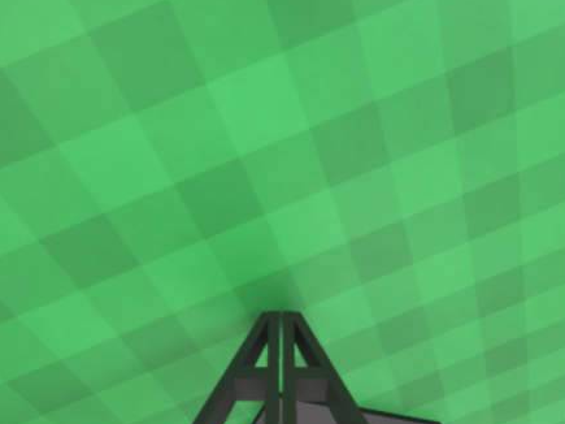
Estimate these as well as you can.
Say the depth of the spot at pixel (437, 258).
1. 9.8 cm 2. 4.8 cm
1. 9.8 cm
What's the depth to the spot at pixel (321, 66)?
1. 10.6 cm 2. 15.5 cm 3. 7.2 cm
3. 7.2 cm
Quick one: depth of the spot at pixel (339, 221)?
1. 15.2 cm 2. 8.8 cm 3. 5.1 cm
2. 8.8 cm
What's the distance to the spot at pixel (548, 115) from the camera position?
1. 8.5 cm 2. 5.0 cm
1. 8.5 cm
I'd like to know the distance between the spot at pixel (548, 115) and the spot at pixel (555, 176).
1.7 cm
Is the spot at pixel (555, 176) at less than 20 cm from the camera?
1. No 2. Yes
2. Yes
